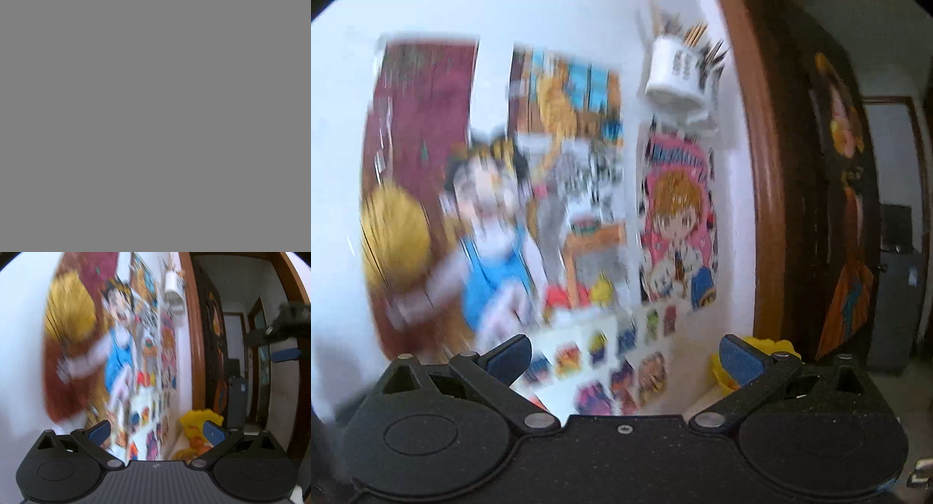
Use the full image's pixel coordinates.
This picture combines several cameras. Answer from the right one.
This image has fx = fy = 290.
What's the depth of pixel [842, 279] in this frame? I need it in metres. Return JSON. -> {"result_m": 0.850}
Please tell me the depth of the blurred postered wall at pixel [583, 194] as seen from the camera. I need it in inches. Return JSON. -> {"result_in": 15.5}
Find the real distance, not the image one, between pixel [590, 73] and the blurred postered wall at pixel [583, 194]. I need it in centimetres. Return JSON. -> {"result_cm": 19.8}
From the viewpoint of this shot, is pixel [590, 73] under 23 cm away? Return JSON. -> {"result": false}
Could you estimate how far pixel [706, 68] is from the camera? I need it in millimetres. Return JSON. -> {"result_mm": 457}
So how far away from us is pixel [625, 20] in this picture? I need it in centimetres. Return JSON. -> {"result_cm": 40.2}
